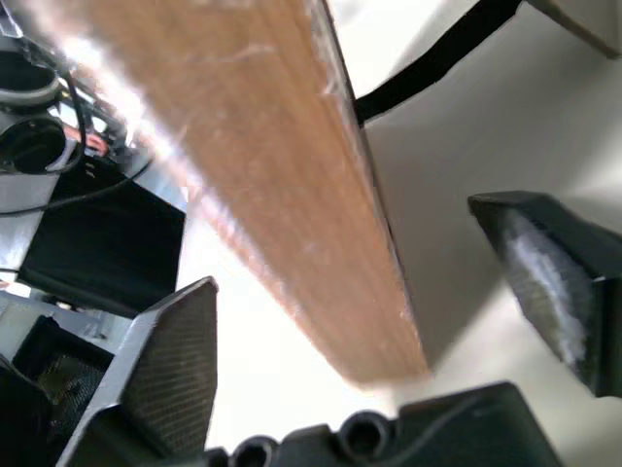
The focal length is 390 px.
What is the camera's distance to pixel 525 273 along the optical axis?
0.080m

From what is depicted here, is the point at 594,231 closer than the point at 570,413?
Yes

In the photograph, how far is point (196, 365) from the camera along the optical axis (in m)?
0.086

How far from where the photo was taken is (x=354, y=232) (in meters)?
0.075

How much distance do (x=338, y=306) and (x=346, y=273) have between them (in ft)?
0.035

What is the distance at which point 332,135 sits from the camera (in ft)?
0.211

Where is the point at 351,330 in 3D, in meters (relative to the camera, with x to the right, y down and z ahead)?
(0.011, 0.024, 0.094)

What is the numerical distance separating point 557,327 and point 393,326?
0.034 m

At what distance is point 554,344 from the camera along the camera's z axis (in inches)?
2.91

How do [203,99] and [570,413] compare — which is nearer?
[203,99]

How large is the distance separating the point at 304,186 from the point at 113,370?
4.8cm

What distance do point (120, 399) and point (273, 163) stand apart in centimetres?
4.7

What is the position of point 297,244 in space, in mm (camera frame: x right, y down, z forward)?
(-2, 2, 77)

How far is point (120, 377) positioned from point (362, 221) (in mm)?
52

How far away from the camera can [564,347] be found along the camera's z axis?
7.1cm

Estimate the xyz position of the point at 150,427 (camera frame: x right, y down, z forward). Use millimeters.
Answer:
(-28, 35, 68)

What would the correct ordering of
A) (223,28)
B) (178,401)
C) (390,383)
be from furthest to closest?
1. (390,383)
2. (178,401)
3. (223,28)

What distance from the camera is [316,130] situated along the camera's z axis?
63 millimetres

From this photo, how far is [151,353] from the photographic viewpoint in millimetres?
72

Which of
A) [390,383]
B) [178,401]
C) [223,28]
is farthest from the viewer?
[390,383]

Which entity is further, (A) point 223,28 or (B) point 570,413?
(B) point 570,413

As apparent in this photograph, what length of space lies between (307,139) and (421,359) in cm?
7.1

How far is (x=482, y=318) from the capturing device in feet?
0.357
